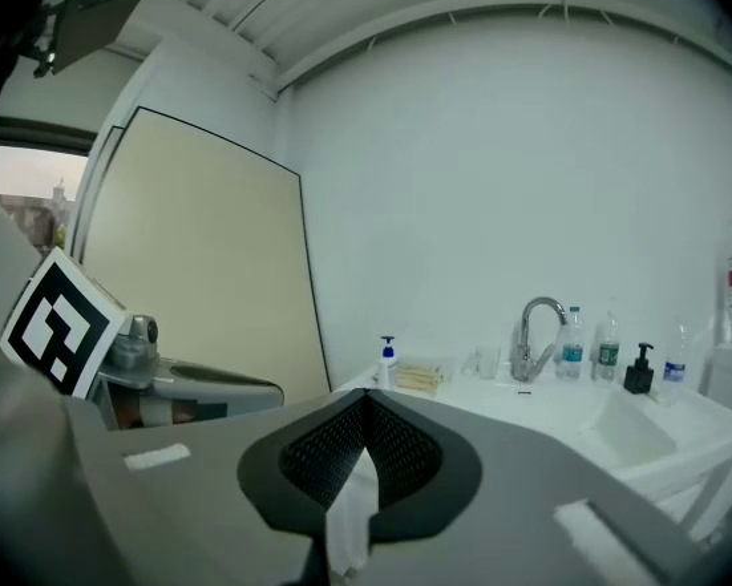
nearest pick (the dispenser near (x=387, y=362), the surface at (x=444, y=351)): the dispenser near (x=387, y=362)
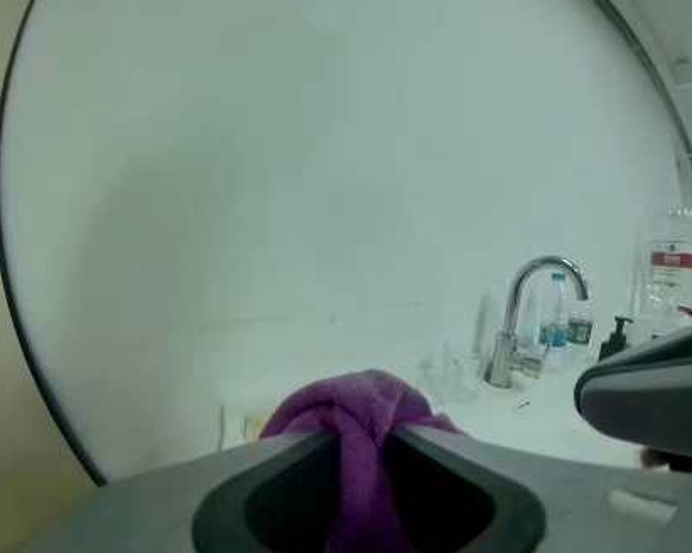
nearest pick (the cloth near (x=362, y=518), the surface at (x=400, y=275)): the cloth near (x=362, y=518)
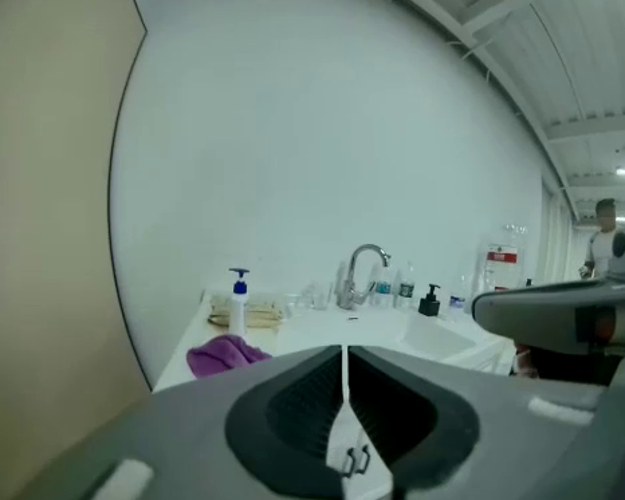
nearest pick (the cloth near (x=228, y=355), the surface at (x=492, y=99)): the cloth near (x=228, y=355)
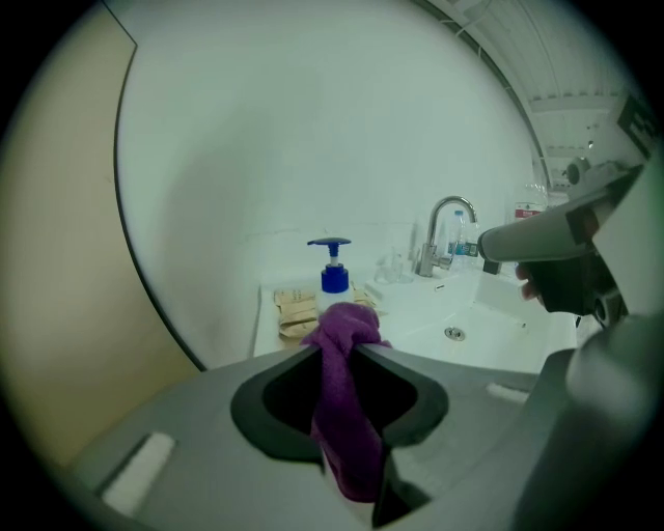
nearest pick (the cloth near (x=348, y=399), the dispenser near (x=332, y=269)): the cloth
